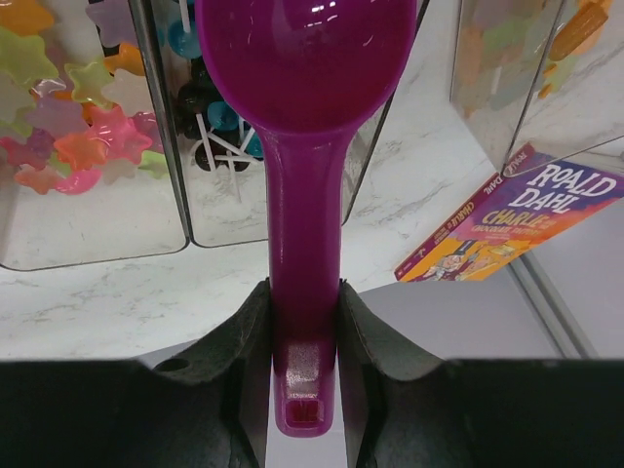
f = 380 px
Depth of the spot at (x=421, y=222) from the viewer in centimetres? roughly 35.2 cm
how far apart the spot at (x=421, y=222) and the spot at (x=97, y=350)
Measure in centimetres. roughly 36.5 cm
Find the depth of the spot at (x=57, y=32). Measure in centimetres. roughly 13.8 cm
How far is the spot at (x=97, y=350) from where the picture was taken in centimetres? roughly 41.1 cm
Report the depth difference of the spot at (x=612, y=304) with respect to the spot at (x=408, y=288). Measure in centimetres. roughly -13.6 cm
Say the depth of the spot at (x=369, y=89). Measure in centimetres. roughly 8.4 cm
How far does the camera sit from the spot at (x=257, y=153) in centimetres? roughly 21.5 cm
